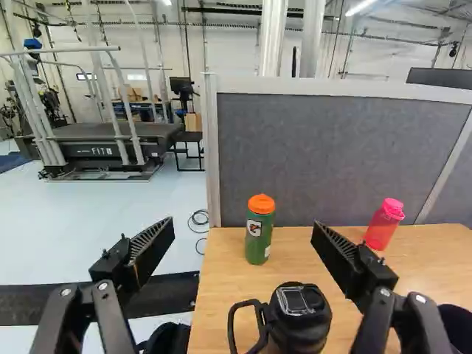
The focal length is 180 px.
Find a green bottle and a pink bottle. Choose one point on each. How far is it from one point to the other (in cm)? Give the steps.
Green bottle: pixel (258, 235), depth ≈ 45.6 cm
Pink bottle: pixel (386, 223), depth ≈ 52.7 cm
Offset across the image ≈ 39.3 cm
Depth offset = 52.7 - 45.6 = 7.1 cm
Straight-line distance = √(offset across the image² + depth offset²) = √(39.3² + 7.1²) = 39.9 cm
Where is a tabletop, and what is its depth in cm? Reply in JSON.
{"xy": [220, 310], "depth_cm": 40.1}
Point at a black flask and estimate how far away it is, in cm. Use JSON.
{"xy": [295, 317], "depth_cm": 17.7}
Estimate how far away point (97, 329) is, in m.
0.90
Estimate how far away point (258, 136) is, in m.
0.53
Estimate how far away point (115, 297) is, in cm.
9.6
